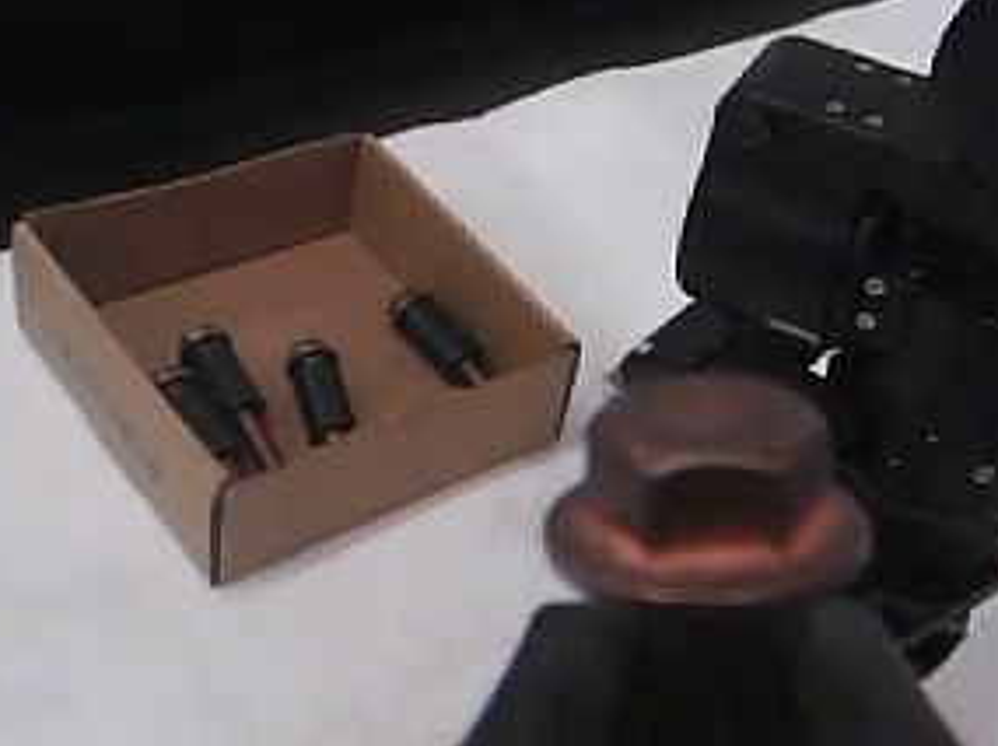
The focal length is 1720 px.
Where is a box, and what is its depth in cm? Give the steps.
Pixel: (110, 369)
Edges: (87, 419), (485, 245)
Apparent size = √((485 - 87)² + (419 - 245)²) = 434 px
Actual size ≈ 15.9 cm
Depth = focal length × actual size / apparent size = 1720 × 15.9 / 434 = 63.0 cm
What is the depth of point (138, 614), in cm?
57.2
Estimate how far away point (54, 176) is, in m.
0.744
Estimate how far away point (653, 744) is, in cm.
10.4
